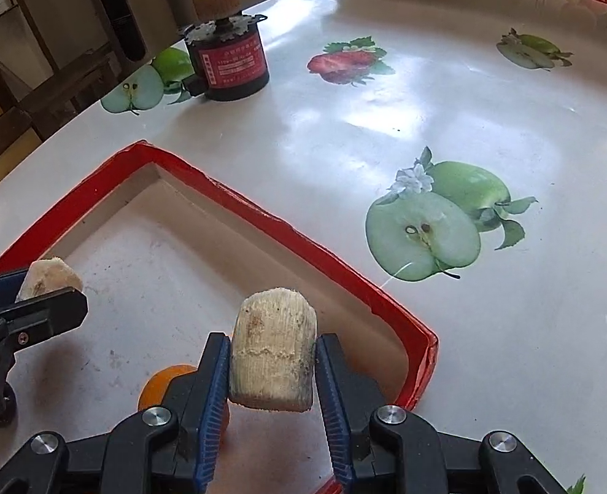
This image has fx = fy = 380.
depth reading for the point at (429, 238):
7.1 inches
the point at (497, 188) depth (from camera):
7.6 inches
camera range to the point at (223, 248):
7.5 inches
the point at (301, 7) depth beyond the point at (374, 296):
9.4 inches
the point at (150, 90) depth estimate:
11.4 inches
